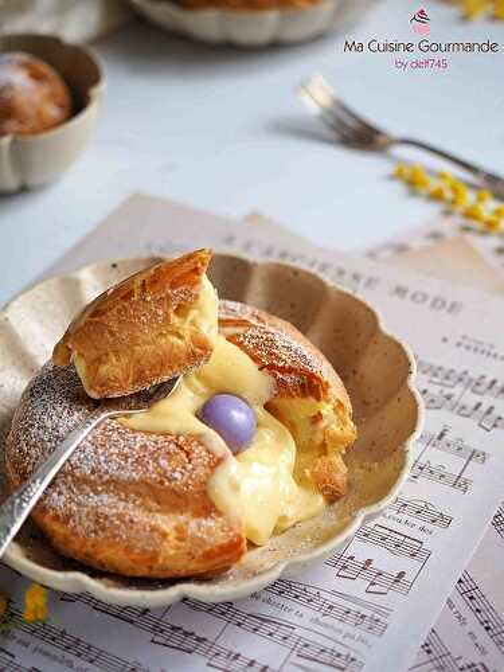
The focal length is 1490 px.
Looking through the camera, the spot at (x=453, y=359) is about 0.54 metres away.
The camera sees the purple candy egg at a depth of 0.44 metres.
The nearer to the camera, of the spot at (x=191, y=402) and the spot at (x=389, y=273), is the spot at (x=191, y=402).
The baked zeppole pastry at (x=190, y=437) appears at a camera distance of 0.44 metres.
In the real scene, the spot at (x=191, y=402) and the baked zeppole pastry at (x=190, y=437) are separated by 0.02 metres, point to point.
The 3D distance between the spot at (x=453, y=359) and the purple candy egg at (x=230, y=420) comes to 0.13 metres.
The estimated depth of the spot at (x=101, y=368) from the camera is 0.45 metres.
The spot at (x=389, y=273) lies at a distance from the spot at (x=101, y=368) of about 0.18 metres.
